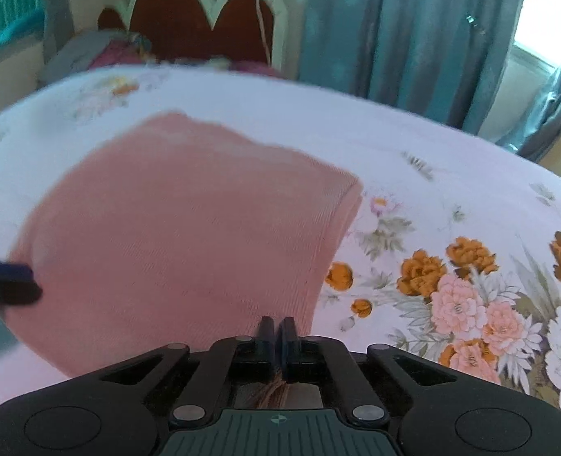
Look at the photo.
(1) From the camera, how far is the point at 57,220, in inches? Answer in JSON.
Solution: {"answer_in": 6.5}
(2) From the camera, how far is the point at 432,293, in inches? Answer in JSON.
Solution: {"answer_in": 7.5}
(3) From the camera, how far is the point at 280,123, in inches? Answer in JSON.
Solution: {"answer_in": 14.0}
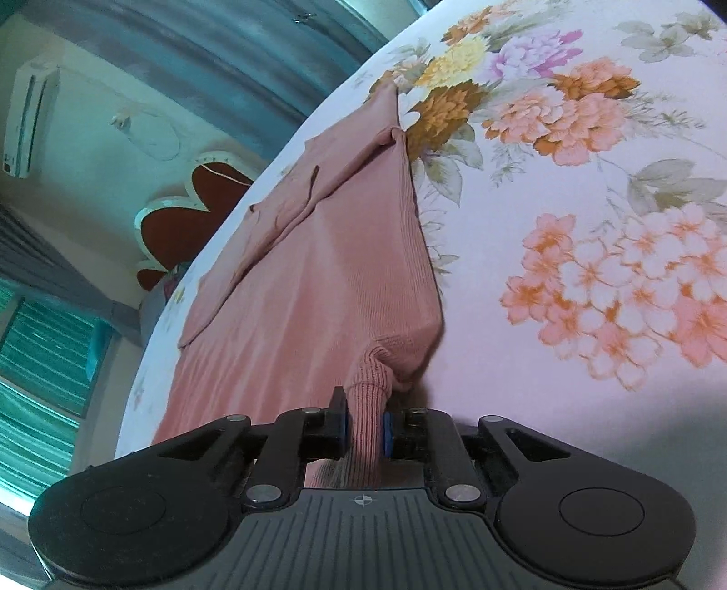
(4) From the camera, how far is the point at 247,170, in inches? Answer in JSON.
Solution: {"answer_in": 63.0}
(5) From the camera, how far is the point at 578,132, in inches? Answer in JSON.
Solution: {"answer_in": 5.9}
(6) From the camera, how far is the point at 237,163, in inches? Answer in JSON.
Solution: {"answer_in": 61.2}
